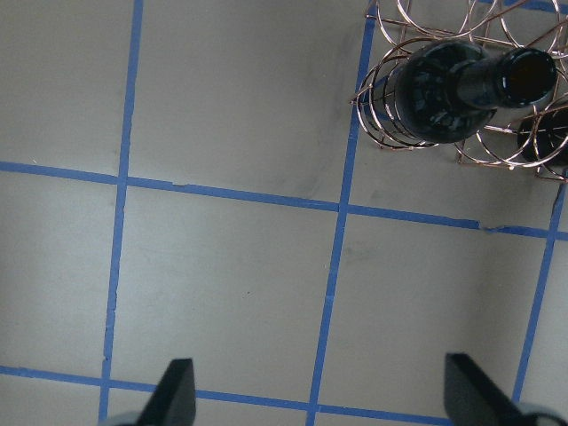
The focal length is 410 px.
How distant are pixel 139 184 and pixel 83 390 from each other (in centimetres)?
25.5

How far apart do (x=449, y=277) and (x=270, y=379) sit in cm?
23.8

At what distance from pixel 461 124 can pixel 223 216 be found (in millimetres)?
268

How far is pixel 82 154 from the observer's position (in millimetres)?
445

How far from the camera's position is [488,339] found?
47.5cm

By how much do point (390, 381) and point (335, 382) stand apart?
65 millimetres

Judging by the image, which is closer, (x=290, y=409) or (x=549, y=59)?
(x=549, y=59)

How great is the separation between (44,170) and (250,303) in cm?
26.9

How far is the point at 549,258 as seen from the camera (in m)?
0.463

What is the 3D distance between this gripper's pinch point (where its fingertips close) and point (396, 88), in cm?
21.0

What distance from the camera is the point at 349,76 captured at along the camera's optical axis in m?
0.437

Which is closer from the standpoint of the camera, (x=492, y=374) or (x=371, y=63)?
(x=371, y=63)

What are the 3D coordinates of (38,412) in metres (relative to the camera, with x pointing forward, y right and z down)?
(0.483, -0.298, 0.240)

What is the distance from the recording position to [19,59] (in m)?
0.432

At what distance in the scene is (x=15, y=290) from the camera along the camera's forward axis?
46.4cm

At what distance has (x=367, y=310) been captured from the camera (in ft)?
1.540

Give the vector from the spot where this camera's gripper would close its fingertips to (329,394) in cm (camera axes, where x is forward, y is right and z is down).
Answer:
(32.3, 3.7, 15.7)

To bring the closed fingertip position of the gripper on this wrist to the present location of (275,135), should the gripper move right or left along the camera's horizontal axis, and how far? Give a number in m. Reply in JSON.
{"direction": "left", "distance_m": 0.026}

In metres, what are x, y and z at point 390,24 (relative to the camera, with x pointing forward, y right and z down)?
(0.431, 0.107, -0.196)

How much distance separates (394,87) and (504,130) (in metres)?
0.207

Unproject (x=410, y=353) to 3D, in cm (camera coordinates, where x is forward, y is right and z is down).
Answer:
(47.6, 14.1, 16.6)

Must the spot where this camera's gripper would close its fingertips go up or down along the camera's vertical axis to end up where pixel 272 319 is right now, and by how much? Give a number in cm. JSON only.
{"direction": "down", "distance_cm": 6.6}

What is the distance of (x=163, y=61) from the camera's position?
0.434 meters

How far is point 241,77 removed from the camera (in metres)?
0.436

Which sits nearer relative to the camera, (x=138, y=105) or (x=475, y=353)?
(x=138, y=105)

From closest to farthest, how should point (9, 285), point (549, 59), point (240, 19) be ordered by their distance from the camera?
point (549, 59)
point (240, 19)
point (9, 285)

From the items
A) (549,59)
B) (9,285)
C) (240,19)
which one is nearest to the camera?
(549,59)
